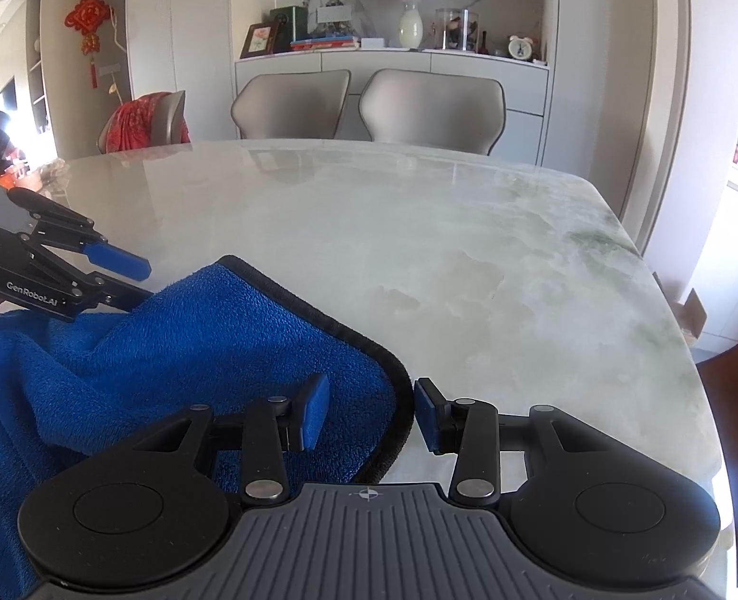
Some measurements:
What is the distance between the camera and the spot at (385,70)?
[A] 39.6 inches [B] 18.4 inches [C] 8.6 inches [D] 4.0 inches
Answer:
A
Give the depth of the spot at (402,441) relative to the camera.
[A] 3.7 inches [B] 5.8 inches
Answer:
B
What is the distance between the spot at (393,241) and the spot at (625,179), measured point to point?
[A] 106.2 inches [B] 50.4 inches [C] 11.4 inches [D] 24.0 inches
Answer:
B
